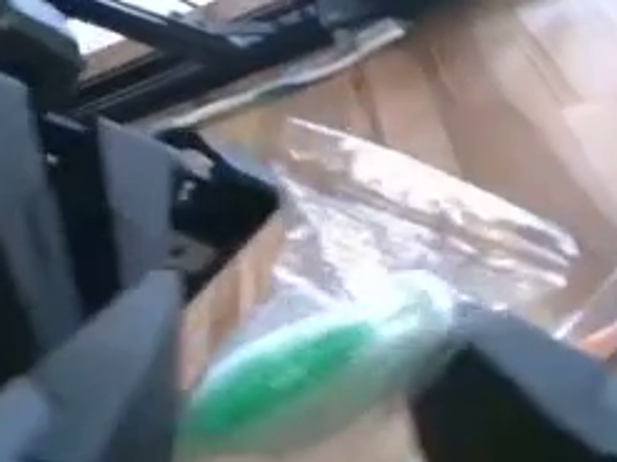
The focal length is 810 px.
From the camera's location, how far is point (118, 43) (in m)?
0.677

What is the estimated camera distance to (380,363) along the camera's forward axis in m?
0.099

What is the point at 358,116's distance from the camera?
1.615 ft

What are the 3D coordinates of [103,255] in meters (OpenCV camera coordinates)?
(-0.035, 0.004, 0.135)

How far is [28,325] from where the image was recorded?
11.3 cm

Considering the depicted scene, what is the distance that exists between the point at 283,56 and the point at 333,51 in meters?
0.047

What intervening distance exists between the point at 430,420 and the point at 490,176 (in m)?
0.321

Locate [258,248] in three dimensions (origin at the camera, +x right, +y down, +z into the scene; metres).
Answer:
(-0.028, 0.009, 0.429)

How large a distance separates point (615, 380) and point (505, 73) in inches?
16.23

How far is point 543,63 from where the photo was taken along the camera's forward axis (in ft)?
1.512

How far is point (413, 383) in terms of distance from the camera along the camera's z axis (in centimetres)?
9.9

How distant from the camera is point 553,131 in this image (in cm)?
41.4

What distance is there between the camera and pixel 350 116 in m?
0.496

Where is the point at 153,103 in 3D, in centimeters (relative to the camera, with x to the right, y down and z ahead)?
(-11.9, -9.7, 60.3)

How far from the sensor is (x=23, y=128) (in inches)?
4.89
